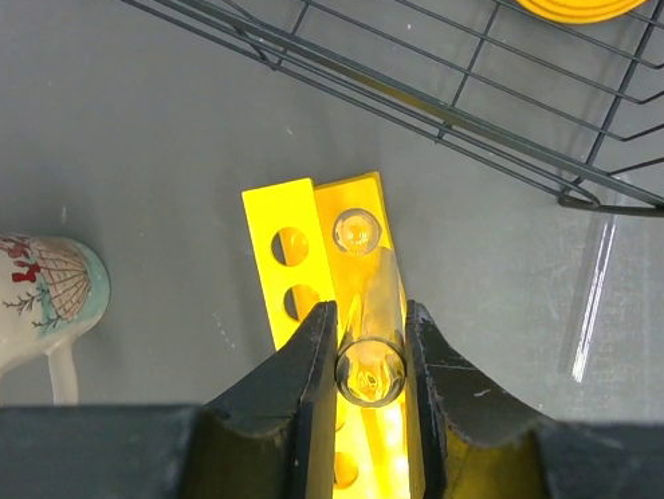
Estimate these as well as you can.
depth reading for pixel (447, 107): 21.6 centimeters
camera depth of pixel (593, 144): 35.0 centimeters
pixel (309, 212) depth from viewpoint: 28.5 centimeters
